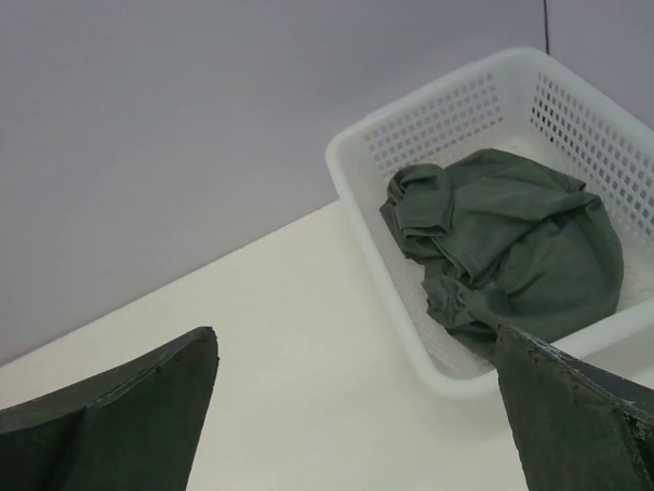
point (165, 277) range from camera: 66 cm
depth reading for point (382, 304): 52 cm
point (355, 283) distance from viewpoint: 55 cm
